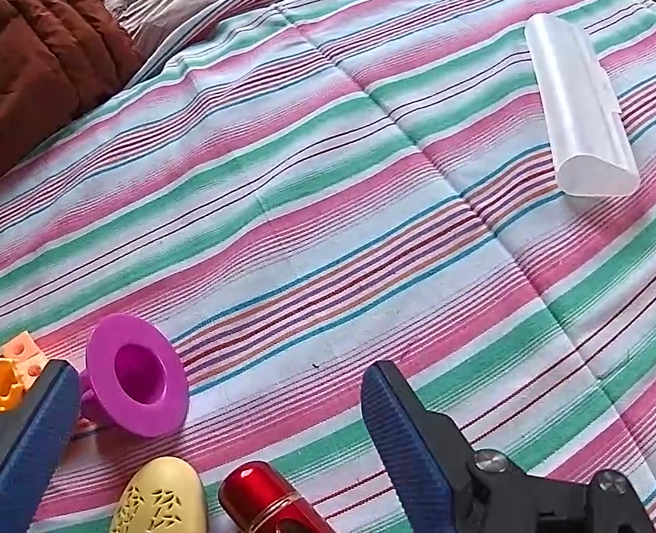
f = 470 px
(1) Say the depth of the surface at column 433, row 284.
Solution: 8.7 in
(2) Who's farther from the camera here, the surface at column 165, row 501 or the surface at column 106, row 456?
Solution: the surface at column 106, row 456
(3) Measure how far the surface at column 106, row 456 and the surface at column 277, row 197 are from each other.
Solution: 6.5 in
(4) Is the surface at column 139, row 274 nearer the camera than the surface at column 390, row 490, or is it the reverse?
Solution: the surface at column 390, row 490
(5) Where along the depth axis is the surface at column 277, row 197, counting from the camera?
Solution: 10.2 in
